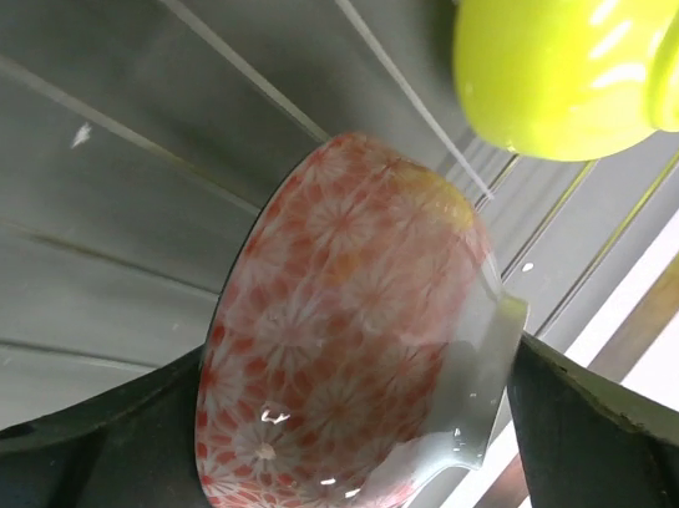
Relative to the end effector, the lime-green bowl near column 578, row 61 falls on the right.
The straight-line distance between the gripper tips and the pinkish patterned bowl near column 365, row 334 is 5 centimeters.
The forward offset of the lime-green bowl near column 578, row 61 from the gripper's fingertips along the gripper's pointing direction is 5 centimeters.
